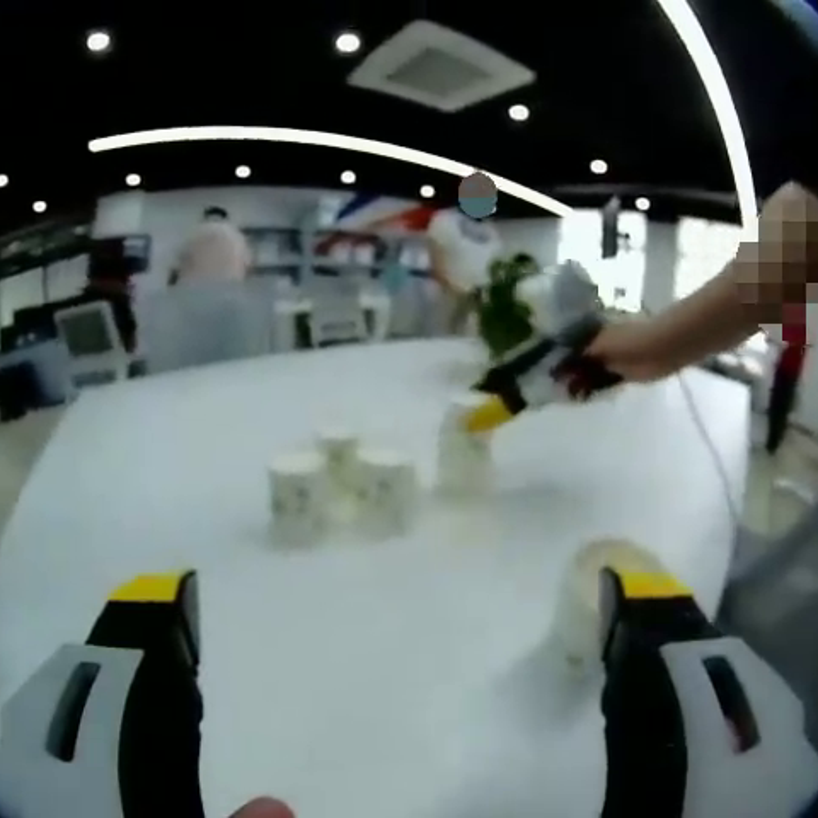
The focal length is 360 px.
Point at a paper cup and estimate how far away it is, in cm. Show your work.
Pixel: (297, 478)
Edge pixels: (271, 498), (328, 498)
Size in pixels = 328 - 271 = 57 px
True size ≈ 5.2 cm
Depth = focal length · true size / size in pixels = 360 · 5.2 / 57 = 32.8 cm
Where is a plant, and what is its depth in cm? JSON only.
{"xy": [506, 328], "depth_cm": 78.1}
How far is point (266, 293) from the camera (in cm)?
107.0
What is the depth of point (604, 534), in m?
0.341
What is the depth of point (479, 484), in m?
0.410
